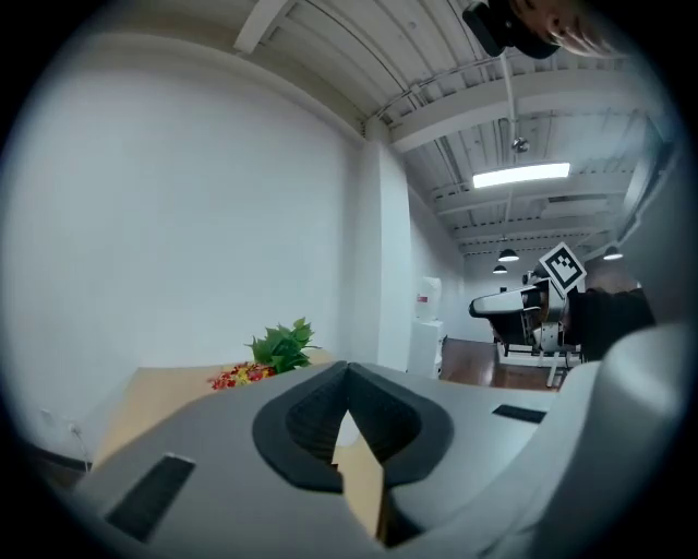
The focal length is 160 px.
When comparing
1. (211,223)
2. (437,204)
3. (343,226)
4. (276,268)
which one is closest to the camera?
(211,223)

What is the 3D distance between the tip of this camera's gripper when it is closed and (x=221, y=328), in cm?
102.5

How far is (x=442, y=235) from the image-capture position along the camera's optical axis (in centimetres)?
384.5

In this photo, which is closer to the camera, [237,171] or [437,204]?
[237,171]

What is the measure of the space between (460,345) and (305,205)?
187.46 inches

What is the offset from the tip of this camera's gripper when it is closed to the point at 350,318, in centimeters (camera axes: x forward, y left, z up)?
(133.9, 1.7, -28.9)

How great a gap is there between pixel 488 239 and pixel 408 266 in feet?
16.384

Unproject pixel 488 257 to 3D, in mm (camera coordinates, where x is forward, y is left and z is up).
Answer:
(4598, -4607, 780)

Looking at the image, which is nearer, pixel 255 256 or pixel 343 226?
pixel 255 256

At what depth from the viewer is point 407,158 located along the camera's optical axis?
7.757 ft

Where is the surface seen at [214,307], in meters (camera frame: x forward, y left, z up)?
(0.754, 0.764, -0.152)

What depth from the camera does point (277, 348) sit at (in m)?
0.473

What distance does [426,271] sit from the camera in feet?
9.669

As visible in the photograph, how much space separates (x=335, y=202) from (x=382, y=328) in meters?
1.157

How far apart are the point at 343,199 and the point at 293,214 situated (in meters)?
0.553

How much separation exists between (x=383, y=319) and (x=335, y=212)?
1003 millimetres

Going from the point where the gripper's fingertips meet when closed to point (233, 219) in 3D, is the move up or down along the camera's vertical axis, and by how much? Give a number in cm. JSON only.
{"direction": "up", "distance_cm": 41.5}

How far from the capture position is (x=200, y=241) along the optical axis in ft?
2.302

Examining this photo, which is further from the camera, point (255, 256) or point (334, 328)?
point (334, 328)

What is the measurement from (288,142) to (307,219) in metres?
0.689

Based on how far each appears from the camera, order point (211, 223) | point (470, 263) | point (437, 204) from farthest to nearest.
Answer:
1. point (470, 263)
2. point (437, 204)
3. point (211, 223)

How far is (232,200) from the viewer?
817 millimetres

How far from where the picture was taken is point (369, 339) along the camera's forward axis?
51.25 inches

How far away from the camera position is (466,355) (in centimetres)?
308.8

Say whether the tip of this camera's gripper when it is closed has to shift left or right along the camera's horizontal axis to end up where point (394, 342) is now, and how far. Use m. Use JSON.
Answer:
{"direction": "right", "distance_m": 0.380}

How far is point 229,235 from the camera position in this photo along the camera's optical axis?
0.818 meters

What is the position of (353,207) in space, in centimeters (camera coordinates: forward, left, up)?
(154.0, -2.3, 71.2)
